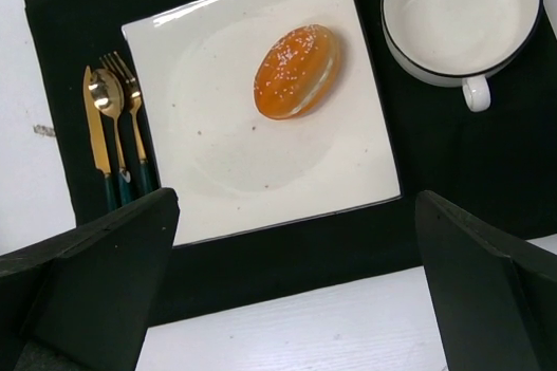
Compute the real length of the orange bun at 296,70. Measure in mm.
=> approx. 85 millimeters
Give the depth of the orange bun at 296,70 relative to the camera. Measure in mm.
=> approx. 313 millimeters
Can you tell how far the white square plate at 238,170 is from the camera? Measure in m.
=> approx. 0.367 meters
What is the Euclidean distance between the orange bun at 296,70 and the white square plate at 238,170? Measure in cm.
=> approx. 10.9 centimeters
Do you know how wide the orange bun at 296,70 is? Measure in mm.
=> approx. 57 millimeters
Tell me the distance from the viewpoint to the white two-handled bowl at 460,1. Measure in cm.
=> approx. 32.6 centimeters
